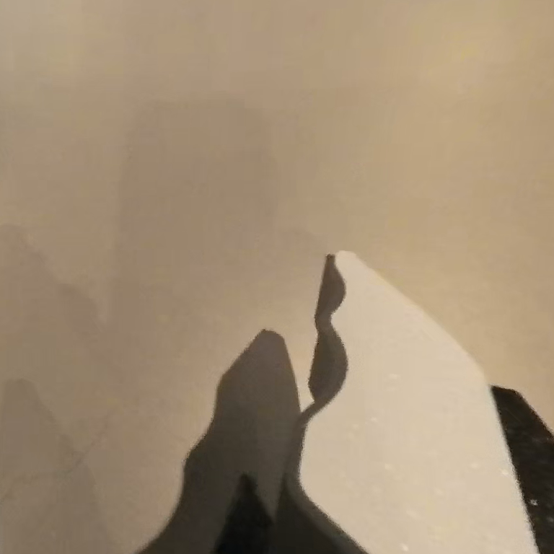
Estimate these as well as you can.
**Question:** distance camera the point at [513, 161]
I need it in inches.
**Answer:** 8.6 in

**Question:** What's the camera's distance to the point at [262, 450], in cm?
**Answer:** 15.4 cm

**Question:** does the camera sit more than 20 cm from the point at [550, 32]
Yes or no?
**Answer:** Yes

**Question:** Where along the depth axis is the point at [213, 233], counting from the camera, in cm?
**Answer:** 18.2 cm

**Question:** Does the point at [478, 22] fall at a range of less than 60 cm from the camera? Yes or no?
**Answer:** Yes

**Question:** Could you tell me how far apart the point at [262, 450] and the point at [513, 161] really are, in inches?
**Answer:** 5.1 in

